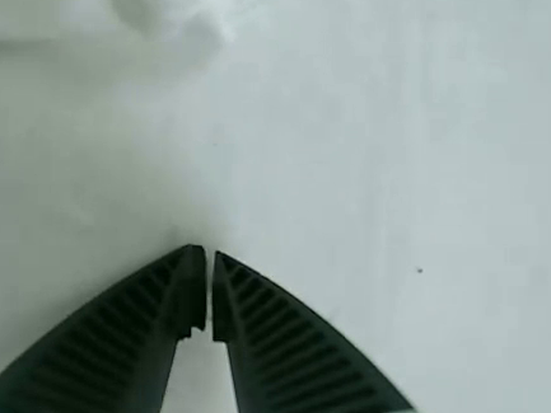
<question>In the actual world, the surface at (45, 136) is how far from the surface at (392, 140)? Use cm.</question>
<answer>It's about 7.4 cm.</answer>
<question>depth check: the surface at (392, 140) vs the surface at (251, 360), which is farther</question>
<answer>The surface at (392, 140) is the farther one.</answer>
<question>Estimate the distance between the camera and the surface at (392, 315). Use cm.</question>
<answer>Approximately 13.4 cm.</answer>
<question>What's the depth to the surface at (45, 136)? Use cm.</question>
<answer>Roughly 11.4 cm.</answer>
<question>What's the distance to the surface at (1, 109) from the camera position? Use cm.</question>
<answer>That's 11.2 cm.</answer>
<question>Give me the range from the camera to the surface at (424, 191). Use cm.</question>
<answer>Roughly 13.0 cm.</answer>
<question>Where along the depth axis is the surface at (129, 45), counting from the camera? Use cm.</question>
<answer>Estimated at 11.4 cm.</answer>
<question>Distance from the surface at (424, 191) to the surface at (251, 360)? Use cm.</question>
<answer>Around 5.8 cm.</answer>
